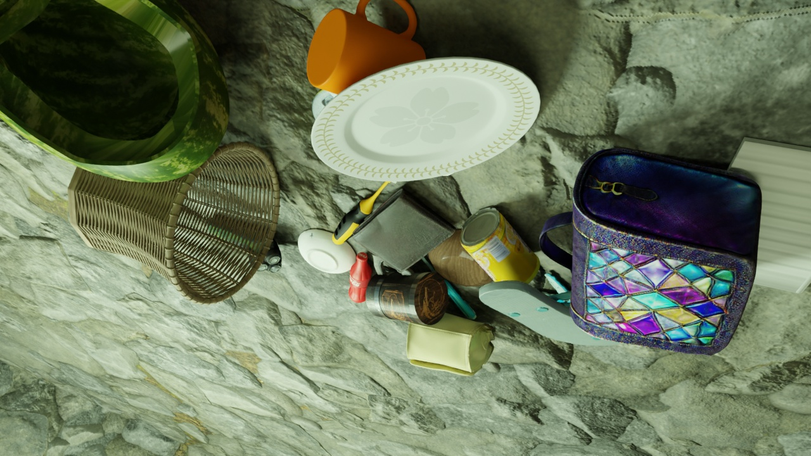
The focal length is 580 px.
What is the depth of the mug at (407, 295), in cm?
91.1
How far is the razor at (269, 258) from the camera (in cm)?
97.8
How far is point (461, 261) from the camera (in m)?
0.842
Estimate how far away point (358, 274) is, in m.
0.946
